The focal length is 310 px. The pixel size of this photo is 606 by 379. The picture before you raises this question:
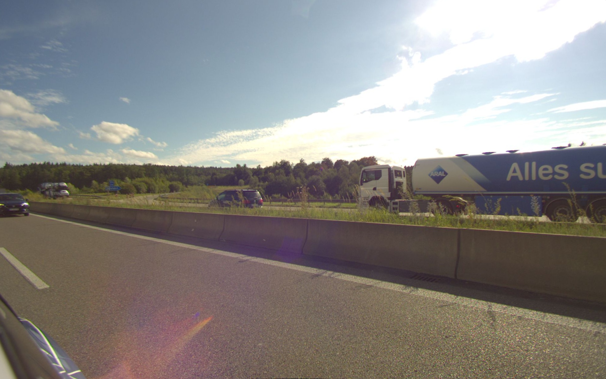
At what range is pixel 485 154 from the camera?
15.4 metres

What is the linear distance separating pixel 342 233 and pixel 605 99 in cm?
499

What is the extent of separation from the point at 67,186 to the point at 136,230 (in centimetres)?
7238

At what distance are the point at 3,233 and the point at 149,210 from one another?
5.65 m

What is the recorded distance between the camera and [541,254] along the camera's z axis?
479cm

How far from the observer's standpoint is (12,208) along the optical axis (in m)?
22.8

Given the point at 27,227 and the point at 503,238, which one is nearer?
the point at 503,238

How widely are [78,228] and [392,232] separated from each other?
48.1ft

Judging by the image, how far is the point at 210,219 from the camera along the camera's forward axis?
35.0 ft

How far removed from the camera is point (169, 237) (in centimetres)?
1128

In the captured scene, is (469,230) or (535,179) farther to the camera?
(535,179)

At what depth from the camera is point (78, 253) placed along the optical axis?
809 centimetres

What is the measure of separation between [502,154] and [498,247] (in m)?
11.9

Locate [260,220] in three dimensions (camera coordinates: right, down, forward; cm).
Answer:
(-110, 89, 905)

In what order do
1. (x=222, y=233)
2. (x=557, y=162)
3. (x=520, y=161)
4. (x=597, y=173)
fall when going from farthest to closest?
(x=520, y=161) > (x=557, y=162) > (x=222, y=233) > (x=597, y=173)

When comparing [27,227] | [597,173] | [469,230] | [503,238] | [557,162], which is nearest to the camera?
[597,173]

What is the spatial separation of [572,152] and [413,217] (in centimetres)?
1045

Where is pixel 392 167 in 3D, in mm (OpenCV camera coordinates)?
(5432, -1190, 18172)

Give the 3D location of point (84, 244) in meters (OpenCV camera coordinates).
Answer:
(-6.54, 1.68, 9.62)

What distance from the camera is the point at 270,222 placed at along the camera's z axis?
28.7ft

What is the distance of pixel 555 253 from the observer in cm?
470

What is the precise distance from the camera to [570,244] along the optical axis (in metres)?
4.59

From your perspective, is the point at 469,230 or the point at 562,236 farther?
the point at 469,230
